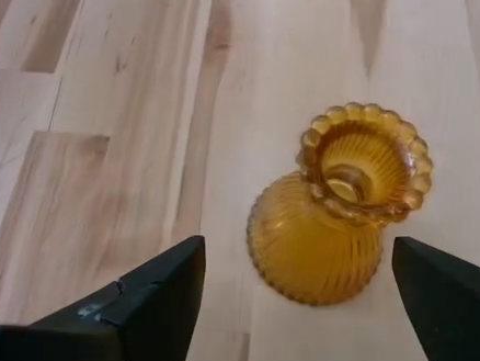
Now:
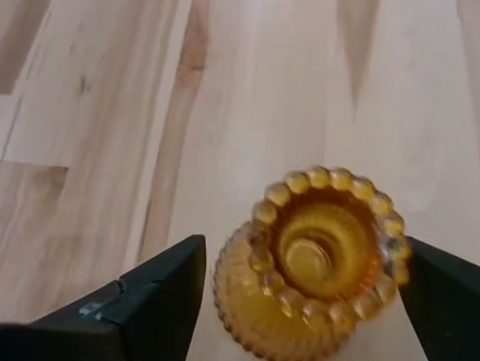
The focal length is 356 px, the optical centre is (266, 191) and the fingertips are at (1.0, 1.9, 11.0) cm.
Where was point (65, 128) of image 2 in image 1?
[104, 102]
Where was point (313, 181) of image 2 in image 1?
[350, 113]
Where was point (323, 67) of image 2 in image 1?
[339, 45]
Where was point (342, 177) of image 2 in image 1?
[373, 109]
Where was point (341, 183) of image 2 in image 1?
[372, 115]
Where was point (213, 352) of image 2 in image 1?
[248, 298]
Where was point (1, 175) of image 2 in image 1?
[49, 144]
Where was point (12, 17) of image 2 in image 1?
[50, 4]
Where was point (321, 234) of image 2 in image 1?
[350, 171]
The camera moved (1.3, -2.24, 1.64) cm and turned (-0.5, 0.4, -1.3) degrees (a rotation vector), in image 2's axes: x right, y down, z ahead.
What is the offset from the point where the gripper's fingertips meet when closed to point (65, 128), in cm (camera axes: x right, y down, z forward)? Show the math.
In image 1: (104, 102)
Lens distortion: small
Without the rotation = (104, 102) rotated by (0.5, -0.4, 1.3) degrees = (103, 95)
Parallax in x = 103 − 65 = 38 px
Pixels from centre = 103 − 266 = -163 px
Depth = (focal length × move right − pixels from centre × move ahead) / parallax = (356 × 1.3 − (-163) × 1.64) / 38 = (462.8 − (-267.32)) / 38 = 730.12 / 38 = 19.2 cm
Right of the camera ≈ -11.0 cm
Down from the camera ≈ -3.4 cm
Offset = (right, down, depth) − fingertips = (-11.0, -3.4, 19.2) − (1.0, 1.9, 11.0) = (-12.0, -5.3, 8.2) cm
Between the fingers? no
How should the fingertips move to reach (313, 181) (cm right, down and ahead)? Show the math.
In image 1: (350, 113)
Lens distortion: small
Without the rotation = (350, 113) rotated by (0.5, -0.4, 1.3) degrees = (349, 112)
Parallax in y = 112 − 181 = -69 px
Pixels from centre = 112 − 191 = -79 px
Depth = (focal length × move down − pixels from centre × move ahead) / parallax = (356 × (-2.24) − (-79) × 1.64) / (-69) = (-797.44 − (-129.56)) / (-69) = -667.88 / (-69) = 9.7 cm
Right of the camera = (x − centre x) × depth / focal length = (313 − 266) × 9.7 / 356 = 1.3 cm
Down from the camera = (y − centre y) × depth / focal length = (181 − 191) × 9.7 / 356 = -0.3 cm
Offset = (right, down, depth) − fingertips = (1.3, -0.3, 9.7) − (1.0, 1.9, 11.0) = (0.3, -2.2, -1.3) cm
Between the fingers? no
